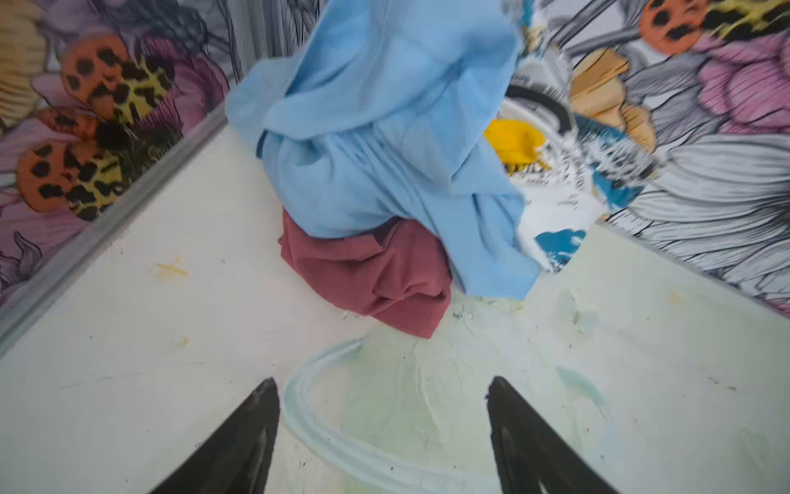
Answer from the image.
Compared with the jaws, the white printed cloth at pixel (556, 171) is off to the right.
The hand-frame displacement from the fingertips to the light blue cloth at pixel (375, 128) is 0.2 inches left, 2.7 inches up and 4.7 inches forward.
Seen from the hand camera, aiming at the white printed cloth at pixel (556, 171) calls for a shift up.
Looking through the camera, the white printed cloth at pixel (556, 171) is about 8.1 inches away.
